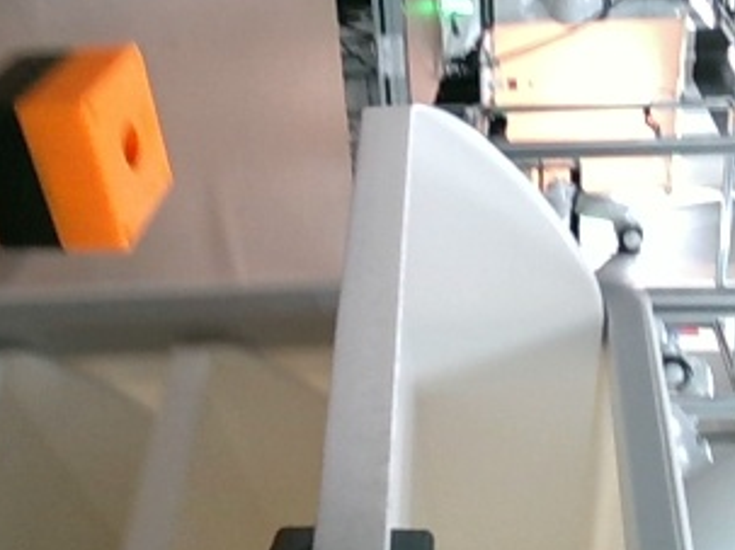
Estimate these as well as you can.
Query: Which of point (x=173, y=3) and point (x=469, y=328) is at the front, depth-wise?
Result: point (x=469, y=328)
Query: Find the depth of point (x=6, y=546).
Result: 0.287 meters
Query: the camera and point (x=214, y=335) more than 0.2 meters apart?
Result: yes
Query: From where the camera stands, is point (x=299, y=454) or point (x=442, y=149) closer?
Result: point (x=442, y=149)
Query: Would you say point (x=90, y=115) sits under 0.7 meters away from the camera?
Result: yes
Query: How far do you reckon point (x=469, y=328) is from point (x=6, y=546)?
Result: 0.154 meters
